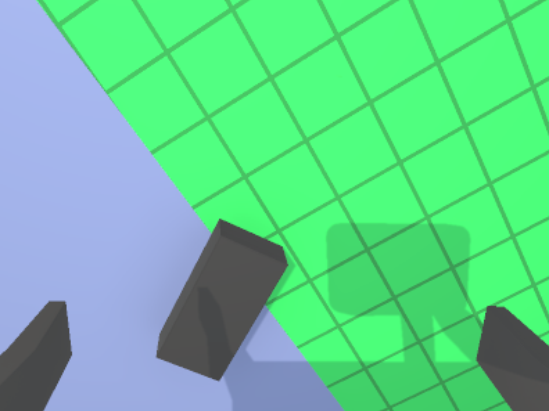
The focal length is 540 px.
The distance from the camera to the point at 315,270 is 29.2 cm.
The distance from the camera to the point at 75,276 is 27.7 cm.
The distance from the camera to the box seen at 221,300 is 26.4 cm.
